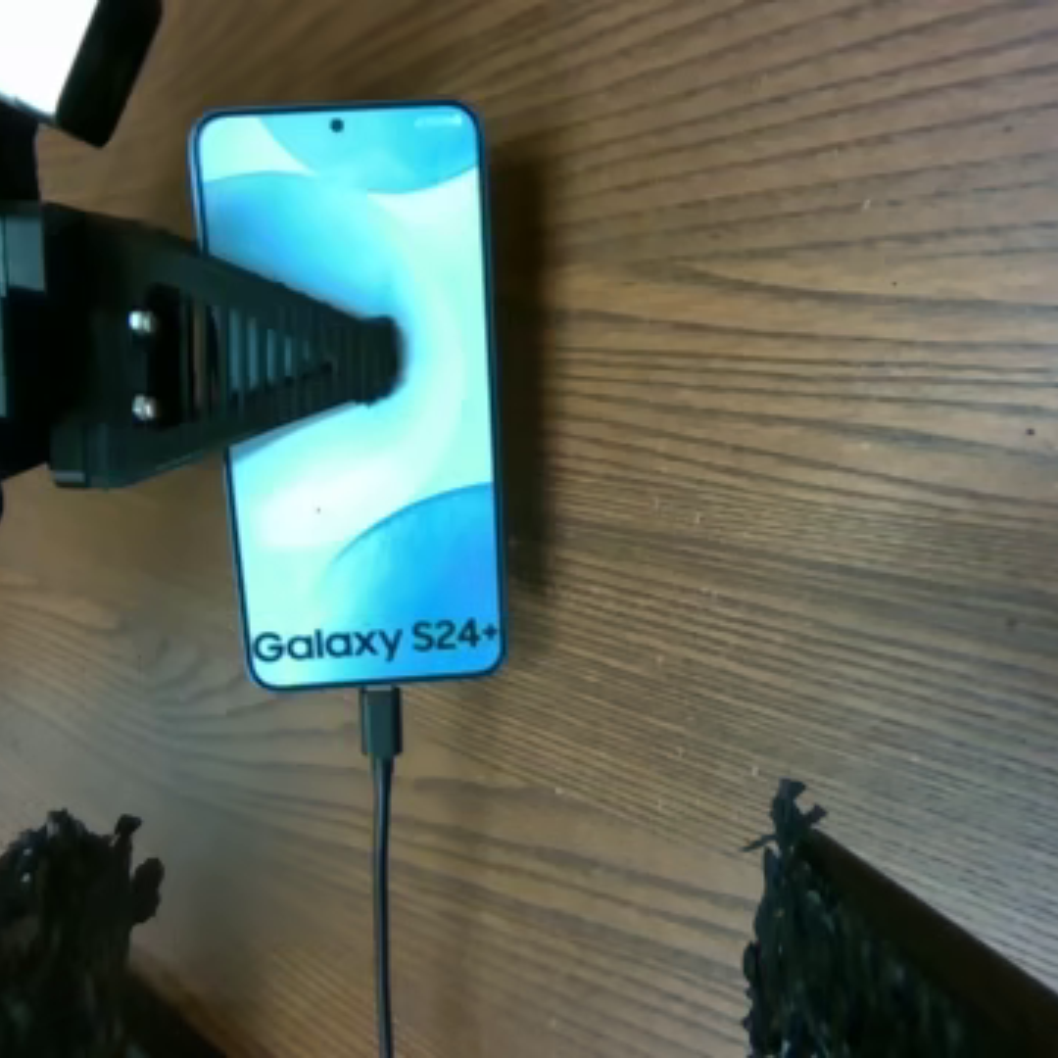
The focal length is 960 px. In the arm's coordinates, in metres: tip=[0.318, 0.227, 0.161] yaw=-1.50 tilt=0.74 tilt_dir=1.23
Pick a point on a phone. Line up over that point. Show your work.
Phone: pixel (339, 189)
Spot straight below the gripper: (924, 590)
Error right in the image ≈ -0.131 m
Error up in the image ≈ 0.096 m
Image right, in the arm's axes = (cos(yaw), sin(yaw)) = (cos(-1.50), sin(-1.50)) = (0.071, -0.997)
Image up, in the arm's axes = (-sin(yaw), cos(yaw)) = (0.997, 0.071)
Move = error right × image right + error up × image up = -0.131 × (0.071, -0.997) + 0.096 × (0.997, 0.071) = (0.086, 0.137) m
Goal = tip + move = (0.318, 0.227) + (0.086, 0.137) = (0.404, 0.364) m
Length of the move = √(0.086² + 0.137²) = 0.162 m
Already lined up (within 0.02 m)? 0.162 ≥ 0.02, so no
